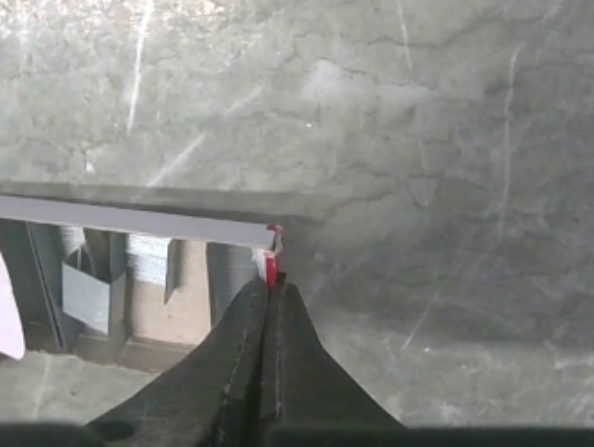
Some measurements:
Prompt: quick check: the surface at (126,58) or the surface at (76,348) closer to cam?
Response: the surface at (126,58)

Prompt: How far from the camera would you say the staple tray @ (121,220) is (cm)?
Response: about 14.5 centimetres

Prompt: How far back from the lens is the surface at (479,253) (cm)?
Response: about 14.5 centimetres

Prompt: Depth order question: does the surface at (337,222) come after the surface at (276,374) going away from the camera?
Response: yes

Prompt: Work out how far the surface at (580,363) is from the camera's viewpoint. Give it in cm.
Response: about 15.7 centimetres

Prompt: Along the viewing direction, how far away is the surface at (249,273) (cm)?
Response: about 15.0 centimetres

